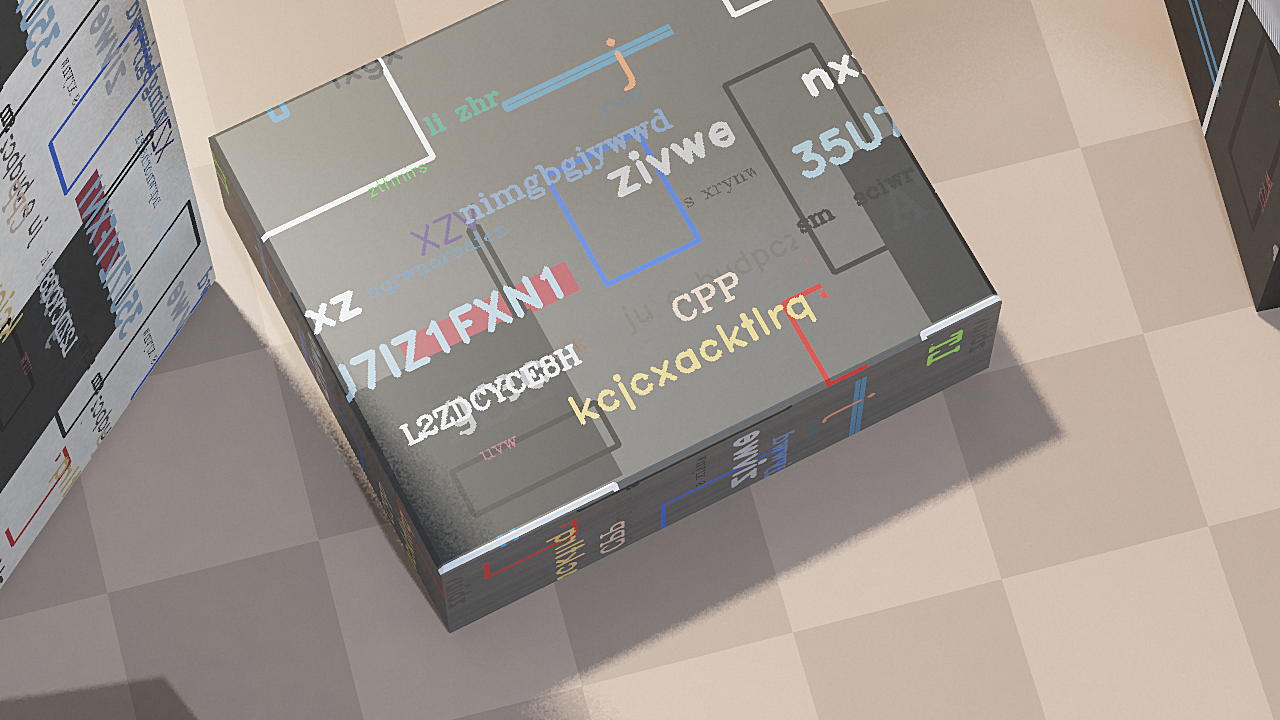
Along the camera's viewing axis, pixel <802, 123> is 22 in out.
Measured from the camera, the box seen at <599, 271> is 22 in away.
The distance between the lens and pixel <575, 127> is 22 in.
Looking at pixel <621, 130> and pixel <72, 18>, the one further back is pixel <621, 130>.
The distance between the lens and pixel <505, 530> is 21 in.
